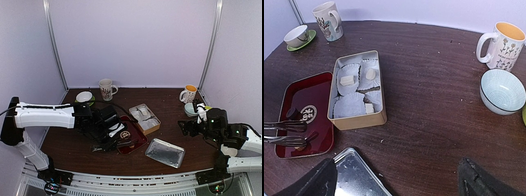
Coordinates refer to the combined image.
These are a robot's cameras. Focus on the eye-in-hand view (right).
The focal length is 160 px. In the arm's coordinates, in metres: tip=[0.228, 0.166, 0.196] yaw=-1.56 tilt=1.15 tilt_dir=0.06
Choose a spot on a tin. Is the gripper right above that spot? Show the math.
Tin: pixel (357, 122)
Going straight down, the gripper lands at: (409, 187)
Gap right in the image: about -0.096 m
Gap up in the image: about 0.123 m
Image right, in the arm's axes = (cos(yaw), sin(yaw)) = (cos(-1.56), sin(-1.56)) = (0.011, -1.000)
Image up, in the arm's axes = (-sin(yaw), cos(yaw)) = (1.000, 0.011)
Move = gap right * image right + gap up * image up = -0.096 * (0.011, -1.000) + 0.123 * (1.000, 0.011) = (0.122, 0.097) m
New position = tip + move = (0.228, 0.166) + (0.122, 0.097) = (0.350, 0.263) m
Distance to move = sqrt(0.122^2 + 0.097^2) = 0.156 m
Lined up (within 0.02 m)? 0.156 >= 0.02, so no
